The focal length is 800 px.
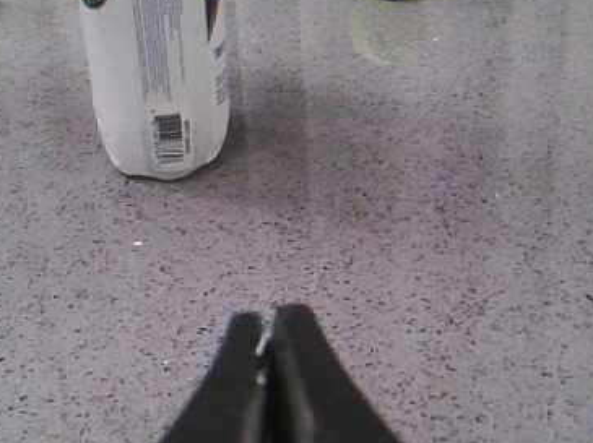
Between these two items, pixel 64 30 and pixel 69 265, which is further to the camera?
pixel 64 30

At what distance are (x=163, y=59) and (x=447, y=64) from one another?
23.2cm

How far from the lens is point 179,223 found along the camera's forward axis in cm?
40.8

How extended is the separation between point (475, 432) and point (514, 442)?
14 millimetres

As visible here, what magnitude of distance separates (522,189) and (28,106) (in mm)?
309

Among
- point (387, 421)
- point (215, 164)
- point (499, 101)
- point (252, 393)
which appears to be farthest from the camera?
point (499, 101)

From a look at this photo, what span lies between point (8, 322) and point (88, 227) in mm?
68

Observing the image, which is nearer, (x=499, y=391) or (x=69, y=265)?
(x=499, y=391)

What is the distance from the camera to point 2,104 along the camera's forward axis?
51.1 cm

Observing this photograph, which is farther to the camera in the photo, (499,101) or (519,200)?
(499,101)

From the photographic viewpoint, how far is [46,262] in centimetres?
38.6

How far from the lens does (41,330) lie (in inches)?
13.83

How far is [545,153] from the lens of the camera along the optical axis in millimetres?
454

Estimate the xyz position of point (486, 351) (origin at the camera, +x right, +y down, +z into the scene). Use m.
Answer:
(0.078, 0.053, 0.338)

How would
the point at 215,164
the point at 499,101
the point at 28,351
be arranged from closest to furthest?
the point at 28,351
the point at 215,164
the point at 499,101

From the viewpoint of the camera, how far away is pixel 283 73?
0.54 m

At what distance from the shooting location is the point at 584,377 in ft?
1.07

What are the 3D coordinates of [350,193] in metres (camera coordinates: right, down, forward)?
(0.028, -0.015, 0.426)

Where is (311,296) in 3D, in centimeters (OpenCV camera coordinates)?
(0.6, 3.3, 36.5)

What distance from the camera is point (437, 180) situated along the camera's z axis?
1.425 ft

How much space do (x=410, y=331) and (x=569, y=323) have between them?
6.7 cm

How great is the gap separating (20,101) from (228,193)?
18.0 centimetres

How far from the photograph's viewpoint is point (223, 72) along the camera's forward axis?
423mm
